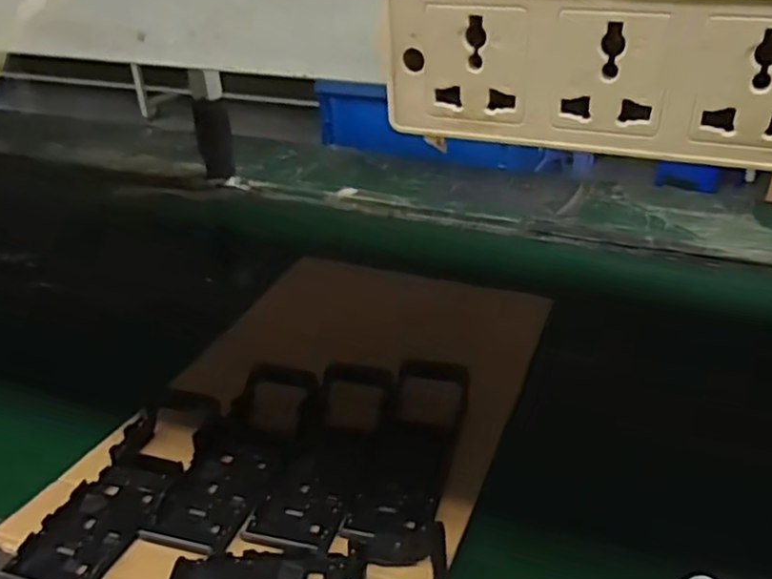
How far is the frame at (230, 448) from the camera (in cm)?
63.3
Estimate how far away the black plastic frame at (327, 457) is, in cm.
64.3
